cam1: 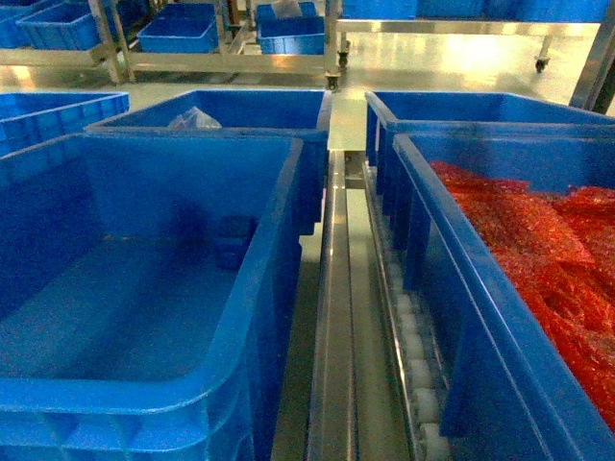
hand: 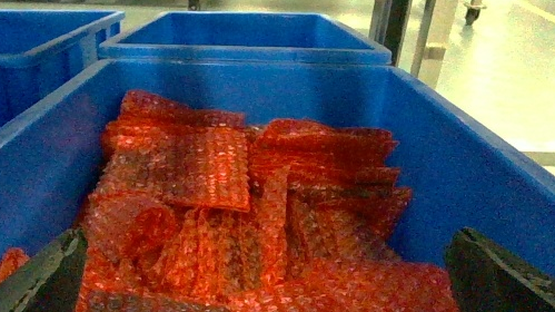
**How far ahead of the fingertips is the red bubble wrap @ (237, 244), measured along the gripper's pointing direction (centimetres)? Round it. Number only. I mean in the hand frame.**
17

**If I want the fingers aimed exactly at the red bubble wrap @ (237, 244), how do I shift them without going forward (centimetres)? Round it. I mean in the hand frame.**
0 left, 17 down

